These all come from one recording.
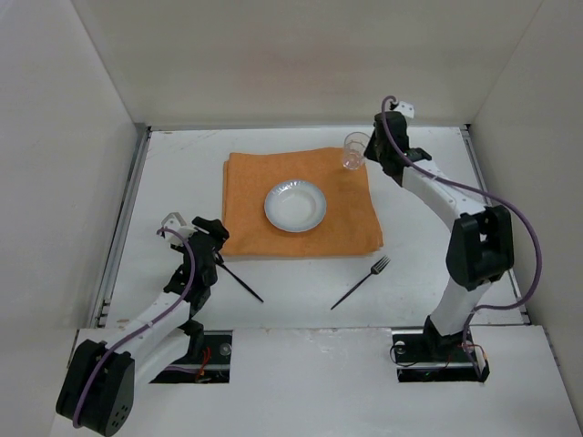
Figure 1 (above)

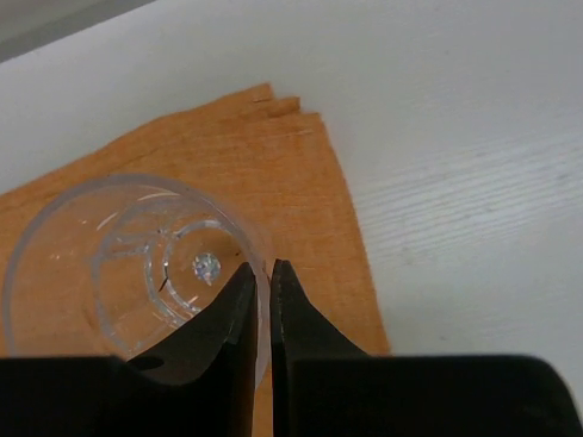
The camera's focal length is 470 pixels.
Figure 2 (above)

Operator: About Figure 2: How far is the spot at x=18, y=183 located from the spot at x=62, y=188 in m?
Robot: The actual distance between the spot at x=18, y=183 and the spot at x=62, y=188 is close to 0.055m.
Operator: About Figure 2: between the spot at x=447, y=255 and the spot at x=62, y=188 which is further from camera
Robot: Ranking the spot at x=447, y=255 and the spot at x=62, y=188 by depth, the farther comes out as the spot at x=62, y=188.
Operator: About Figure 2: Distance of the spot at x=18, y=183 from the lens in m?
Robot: Looking through the camera, the spot at x=18, y=183 is about 0.376m away.
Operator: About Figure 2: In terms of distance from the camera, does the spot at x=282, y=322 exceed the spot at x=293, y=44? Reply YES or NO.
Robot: NO
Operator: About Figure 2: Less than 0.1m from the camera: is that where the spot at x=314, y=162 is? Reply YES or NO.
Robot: NO
